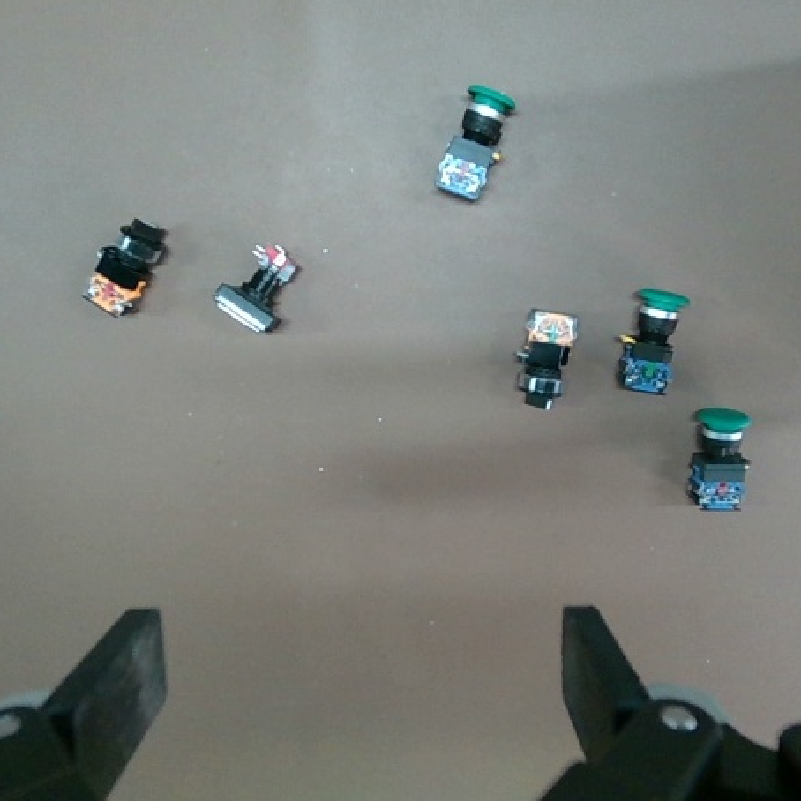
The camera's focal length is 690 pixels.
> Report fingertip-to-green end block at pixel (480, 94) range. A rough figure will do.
approx. 438 mm
